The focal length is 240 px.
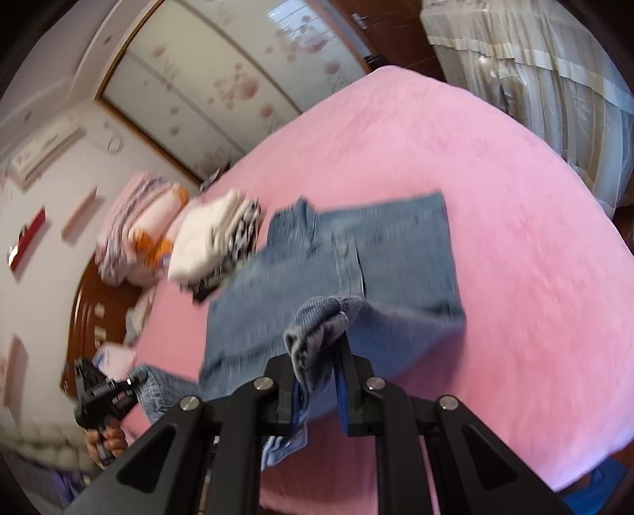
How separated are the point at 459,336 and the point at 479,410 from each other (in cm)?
9.2

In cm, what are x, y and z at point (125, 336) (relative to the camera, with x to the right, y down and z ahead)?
(-119.5, 39.1, 111.5)

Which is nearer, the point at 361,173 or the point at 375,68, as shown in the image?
the point at 361,173

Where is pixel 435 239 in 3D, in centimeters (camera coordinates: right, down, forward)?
(16.7, -4.8, 31.6)

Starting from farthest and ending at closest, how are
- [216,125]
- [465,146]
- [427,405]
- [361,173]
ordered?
[216,125]
[361,173]
[465,146]
[427,405]

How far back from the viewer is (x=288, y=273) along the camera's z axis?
495mm

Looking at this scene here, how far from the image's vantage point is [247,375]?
41.4cm

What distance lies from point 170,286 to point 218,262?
626 millimetres

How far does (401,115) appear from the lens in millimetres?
558

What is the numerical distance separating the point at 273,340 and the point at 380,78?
4.031ft

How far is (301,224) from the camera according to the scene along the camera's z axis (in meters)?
0.54

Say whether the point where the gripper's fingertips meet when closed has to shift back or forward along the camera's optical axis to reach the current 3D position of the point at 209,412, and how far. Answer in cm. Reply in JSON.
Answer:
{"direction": "back", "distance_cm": 6.0}

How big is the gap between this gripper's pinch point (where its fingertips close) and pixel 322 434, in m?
0.23

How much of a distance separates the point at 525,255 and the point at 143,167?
9.147 ft

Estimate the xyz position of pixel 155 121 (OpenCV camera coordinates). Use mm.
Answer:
(-1667, -1559, 1700)

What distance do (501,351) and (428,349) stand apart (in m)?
0.09

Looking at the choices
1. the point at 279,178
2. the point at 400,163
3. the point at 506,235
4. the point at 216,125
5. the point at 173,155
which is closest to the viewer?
the point at 506,235

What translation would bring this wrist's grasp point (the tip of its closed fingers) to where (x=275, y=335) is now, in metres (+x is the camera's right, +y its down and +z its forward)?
(-0.080, 0.078, 0.300)

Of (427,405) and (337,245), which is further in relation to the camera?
(337,245)

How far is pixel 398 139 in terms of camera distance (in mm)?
507

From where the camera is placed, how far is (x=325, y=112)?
1017 millimetres

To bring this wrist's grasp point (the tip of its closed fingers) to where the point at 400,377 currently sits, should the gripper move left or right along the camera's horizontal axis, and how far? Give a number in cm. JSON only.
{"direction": "right", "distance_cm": 9.7}

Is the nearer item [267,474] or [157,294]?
[267,474]

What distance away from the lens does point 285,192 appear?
0.74 metres

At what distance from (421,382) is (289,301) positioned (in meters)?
0.28

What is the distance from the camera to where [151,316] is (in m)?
1.06

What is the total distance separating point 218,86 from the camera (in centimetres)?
153.3
